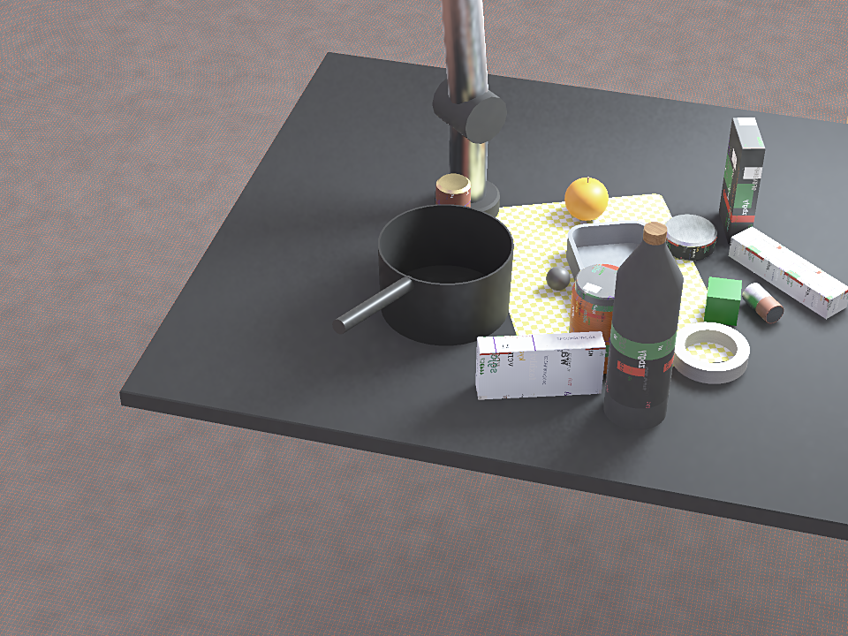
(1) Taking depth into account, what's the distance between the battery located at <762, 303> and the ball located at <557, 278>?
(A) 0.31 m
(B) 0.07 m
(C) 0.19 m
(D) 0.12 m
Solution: (A) 0.31 m
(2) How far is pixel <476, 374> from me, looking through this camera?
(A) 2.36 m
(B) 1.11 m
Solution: (A) 2.36 m
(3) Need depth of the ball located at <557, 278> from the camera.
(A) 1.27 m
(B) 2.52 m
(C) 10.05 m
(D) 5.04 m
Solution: (B) 2.52 m
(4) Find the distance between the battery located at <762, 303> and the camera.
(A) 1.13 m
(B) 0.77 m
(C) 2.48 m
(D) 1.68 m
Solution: (C) 2.48 m
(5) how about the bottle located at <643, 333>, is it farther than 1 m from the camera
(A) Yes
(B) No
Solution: (A) Yes
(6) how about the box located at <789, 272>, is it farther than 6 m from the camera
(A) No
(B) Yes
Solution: (A) No
